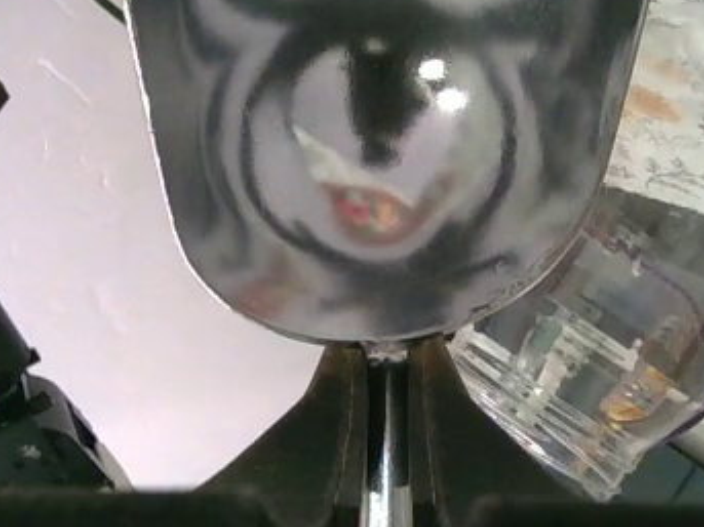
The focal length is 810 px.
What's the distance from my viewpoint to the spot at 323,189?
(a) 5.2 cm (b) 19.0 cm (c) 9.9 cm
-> (c)
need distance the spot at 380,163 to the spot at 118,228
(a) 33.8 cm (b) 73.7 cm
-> (b)
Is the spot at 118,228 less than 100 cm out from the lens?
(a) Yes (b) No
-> (a)
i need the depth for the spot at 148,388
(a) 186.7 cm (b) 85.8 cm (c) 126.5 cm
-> (b)
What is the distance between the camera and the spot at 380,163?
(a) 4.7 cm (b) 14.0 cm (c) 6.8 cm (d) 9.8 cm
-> (d)
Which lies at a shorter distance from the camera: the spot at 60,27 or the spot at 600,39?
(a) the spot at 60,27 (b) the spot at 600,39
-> (b)
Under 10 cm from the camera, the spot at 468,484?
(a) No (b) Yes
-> (b)
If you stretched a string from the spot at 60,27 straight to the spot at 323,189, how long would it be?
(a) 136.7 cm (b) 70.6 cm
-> (b)
